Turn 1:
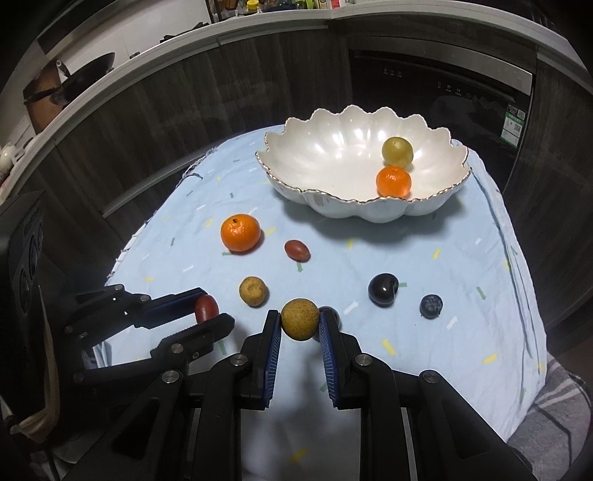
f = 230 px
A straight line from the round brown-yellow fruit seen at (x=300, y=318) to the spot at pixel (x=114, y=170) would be 0.768 metres long.
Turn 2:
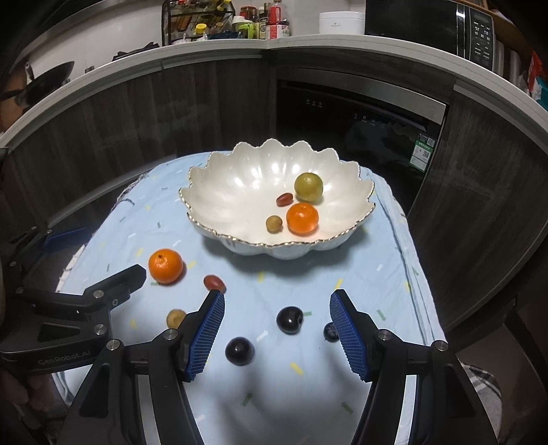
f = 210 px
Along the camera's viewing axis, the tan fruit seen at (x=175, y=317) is 0.188 metres out.
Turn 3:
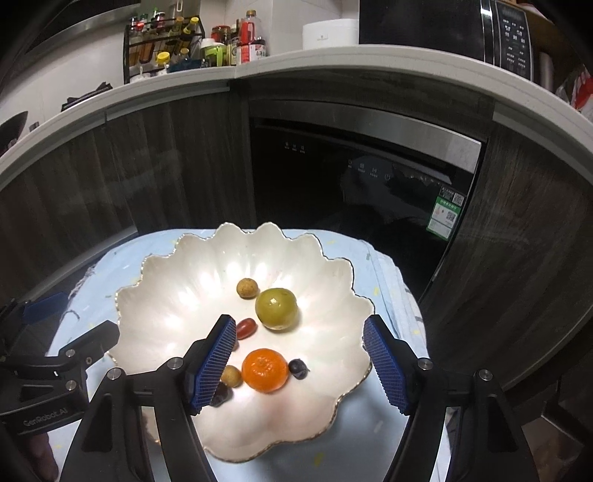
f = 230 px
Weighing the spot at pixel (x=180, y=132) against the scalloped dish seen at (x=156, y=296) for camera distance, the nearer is the scalloped dish seen at (x=156, y=296).
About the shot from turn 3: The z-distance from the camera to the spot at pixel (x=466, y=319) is 0.342 metres.
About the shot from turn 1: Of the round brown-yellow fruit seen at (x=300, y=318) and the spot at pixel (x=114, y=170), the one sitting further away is the spot at pixel (x=114, y=170).
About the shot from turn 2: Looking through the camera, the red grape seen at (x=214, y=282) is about 0.231 metres away.
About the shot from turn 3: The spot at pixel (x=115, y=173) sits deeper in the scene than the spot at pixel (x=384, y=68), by 0.174 metres.
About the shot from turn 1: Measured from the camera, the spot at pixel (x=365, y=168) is 0.316 metres away.
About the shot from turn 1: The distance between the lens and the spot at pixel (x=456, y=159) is 0.226 metres.
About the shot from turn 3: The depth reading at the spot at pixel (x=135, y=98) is 0.348 metres.
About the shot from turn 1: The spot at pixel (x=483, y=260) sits 0.189 metres from the camera.
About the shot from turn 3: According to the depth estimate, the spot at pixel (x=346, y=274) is 0.245 metres from the camera.
